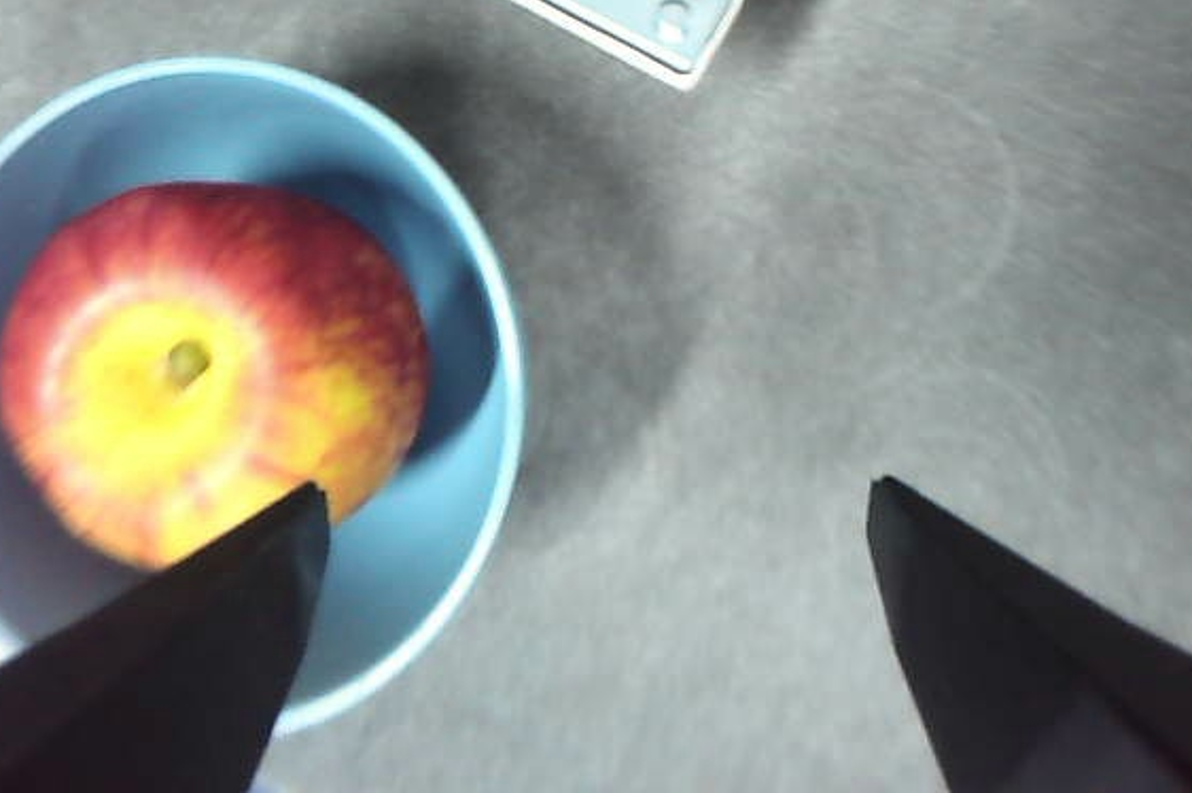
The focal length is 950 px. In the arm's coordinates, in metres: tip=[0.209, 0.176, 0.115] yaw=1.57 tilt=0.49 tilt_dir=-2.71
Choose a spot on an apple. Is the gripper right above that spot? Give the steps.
Apple: pixel (213, 346)
Going straight down, the gripper lands at: (684, 443)
Gap right in the picture ≈ -0.073 m
Gap up in the picture ≈ 0.020 m
Picture right, in the arm's axes = (cos(yaw), sin(yaw)) = (cos(1.57), sin(1.57)) = (0.001, 1.000)
Picture up, in the arm's axes = (-sin(yaw), cos(yaw)) = (-1.000, 0.001)
Move = gap right * picture right + gap up * picture up = -0.073 * (0.001, 1.000) + 0.020 * (-1.000, 0.001) = (-0.020, -0.073) m
Target = tip + move = (0.209, 0.176) + (-0.020, -0.073) = (0.189, 0.103) m
Distance to move = sqrt((-0.020)^2 + (-0.073)^2) = 0.076 m
Lined up (within 0.02 m)? 0.076 >= 0.02, so no
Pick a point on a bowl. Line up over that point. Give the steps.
Bowl: pixel (200, 119)
Going straight down, the gripper lands at: (684, 443)
Gap right in the picture ≈ -0.090 m
Gap up in the picture ≈ 0.064 m
Picture right, in the arm's axes = (cos(yaw), sin(yaw)) = (cos(1.57), sin(1.57)) = (0.001, 1.000)
Picture up, in the arm's axes = (-sin(yaw), cos(yaw)) = (-1.000, 0.001)
Move = gap right * picture right + gap up * picture up = -0.090 * (0.001, 1.000) + 0.064 * (-1.000, 0.001) = (-0.064, -0.090) m
Target = tip + move = (0.209, 0.176) + (-0.064, -0.090) = (0.145, 0.086) m
Distance to move = sqrt((-0.064)^2 + (-0.090)^2) = 0.110 m
Lined up before the move (within 0.02 m)? 0.110 >= 0.02, so no
